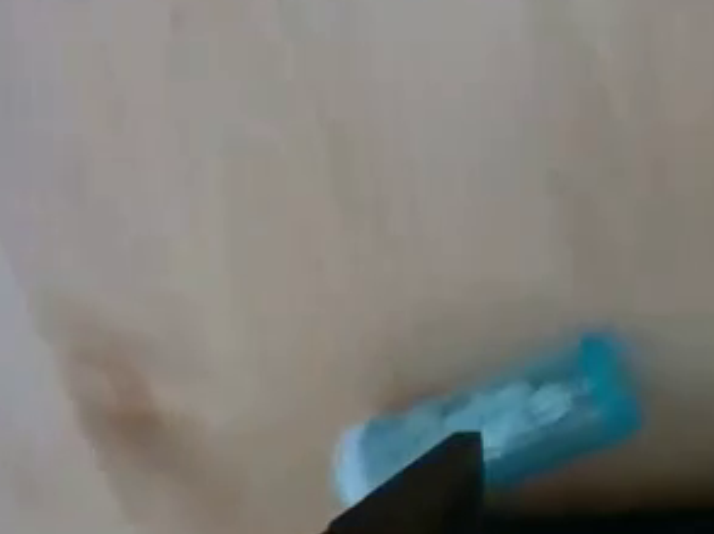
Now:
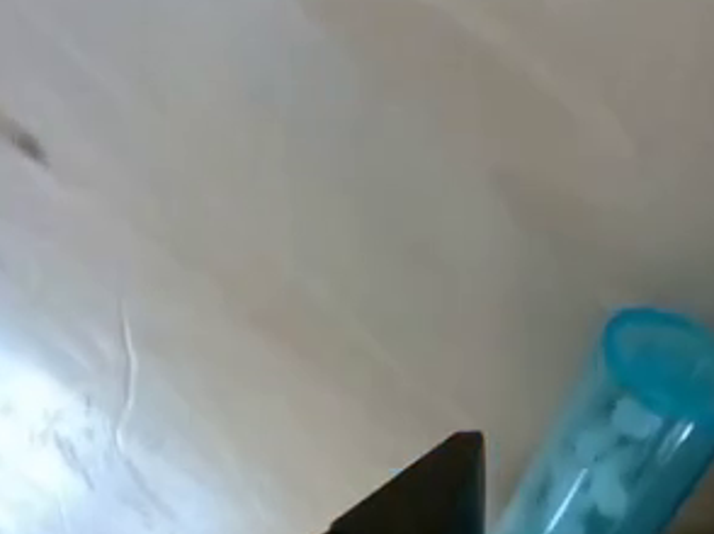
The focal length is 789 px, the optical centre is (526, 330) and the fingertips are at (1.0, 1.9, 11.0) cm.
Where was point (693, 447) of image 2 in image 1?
[594, 426]
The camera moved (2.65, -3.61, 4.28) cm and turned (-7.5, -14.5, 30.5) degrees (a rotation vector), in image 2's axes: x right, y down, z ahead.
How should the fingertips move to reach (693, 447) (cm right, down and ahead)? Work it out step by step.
Same point in image 1: (594, 426)
Lens distortion: small
Without the rotation = (594, 426) rotated by (7.5, 14.5, -30.5) degrees = (809, 225)
Disparity in y = 225 − 447 = -222 px
Pixels from centre = 225 − 330 = -105 px
Depth = (focal length × move down − pixels from centre × move ahead) ÷ disparity = (789 × (-3.61) − (-105) × 4.28) ÷ (-222) = (-2848.29 − (-449.4)) ÷ (-222) = -2398.89 ÷ (-222) = 10.8 cm
Right of the camera = (x − centre x) × depth ÷ focal length = (693 − 526) × 10.8 ÷ 789 = 2.3 cm
Down from the camera = (y − centre y) × depth ÷ focal length = (447 − 330) × 10.8 ÷ 789 = 1.6 cm
Offset = (right, down, depth) − fingertips = (2.3, 1.6, 10.8) − (1.0, 1.9, 11.0) = (1.3, -0.3, -0.2) cm
Between the fingers? yes
